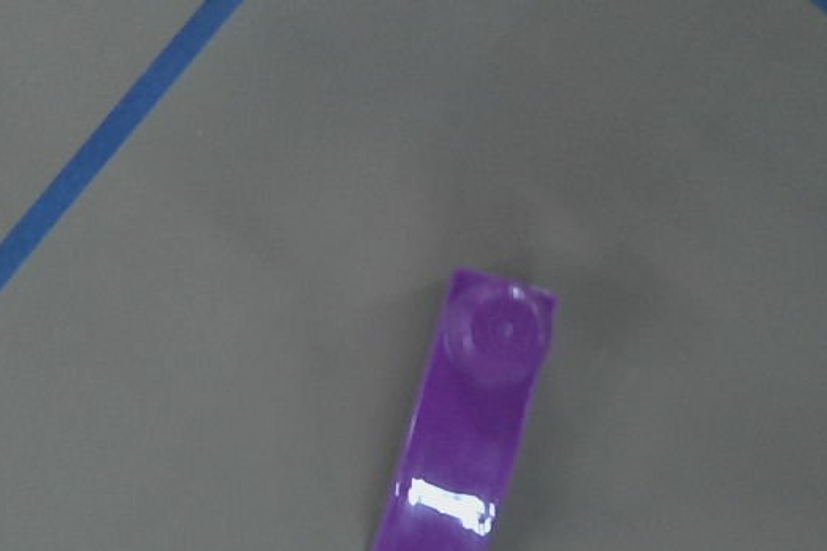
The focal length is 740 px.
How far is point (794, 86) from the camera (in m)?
0.256
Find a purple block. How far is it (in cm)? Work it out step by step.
Location: (491, 338)
Opposite edges: (410, 422), (515, 453)
Size in pixels = √((515 − 410)² + (453 − 422)²) = 109 px
Physical size ≈ 3.2 cm
Distance from the camera = focal length × physical size ÷ size in pixels = 740 × 3.2 ÷ 109 = 21.7 cm
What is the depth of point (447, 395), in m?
0.215
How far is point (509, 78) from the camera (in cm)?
25.3
